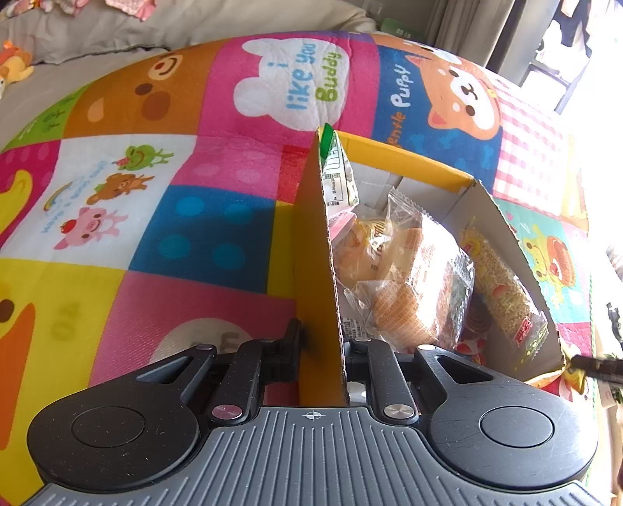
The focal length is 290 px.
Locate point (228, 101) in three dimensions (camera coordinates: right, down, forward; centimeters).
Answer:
(-10.3, -17.8, 28.3)

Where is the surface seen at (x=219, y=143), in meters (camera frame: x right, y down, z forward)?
(-0.112, -0.129, 0.295)

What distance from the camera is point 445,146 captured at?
1.111 ft

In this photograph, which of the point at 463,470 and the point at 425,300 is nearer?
the point at 463,470

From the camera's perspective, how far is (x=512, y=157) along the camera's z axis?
358 mm

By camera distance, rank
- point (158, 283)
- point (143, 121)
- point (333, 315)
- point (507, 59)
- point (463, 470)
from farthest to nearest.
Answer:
point (507, 59) → point (143, 121) → point (158, 283) → point (333, 315) → point (463, 470)

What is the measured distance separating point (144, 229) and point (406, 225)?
191mm

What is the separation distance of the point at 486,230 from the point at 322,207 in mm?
161

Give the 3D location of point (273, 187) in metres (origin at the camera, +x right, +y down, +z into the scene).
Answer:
(-0.043, -0.067, 0.263)

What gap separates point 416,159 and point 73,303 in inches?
11.19

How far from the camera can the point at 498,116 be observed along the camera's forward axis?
33.4 cm

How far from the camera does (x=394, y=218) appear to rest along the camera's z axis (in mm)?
171

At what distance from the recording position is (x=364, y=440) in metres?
0.051

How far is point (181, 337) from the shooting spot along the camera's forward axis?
15.5cm

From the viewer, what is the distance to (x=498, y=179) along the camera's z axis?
1.213 feet

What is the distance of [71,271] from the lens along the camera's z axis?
0.160m

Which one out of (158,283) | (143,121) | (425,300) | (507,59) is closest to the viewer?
(425,300)

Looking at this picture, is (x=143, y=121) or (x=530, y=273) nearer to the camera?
(x=530, y=273)

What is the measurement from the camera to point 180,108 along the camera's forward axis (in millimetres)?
272

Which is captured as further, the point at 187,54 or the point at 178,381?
the point at 187,54

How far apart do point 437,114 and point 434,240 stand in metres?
0.249

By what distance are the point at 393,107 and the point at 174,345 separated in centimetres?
33.5

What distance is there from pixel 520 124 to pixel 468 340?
37.4 centimetres
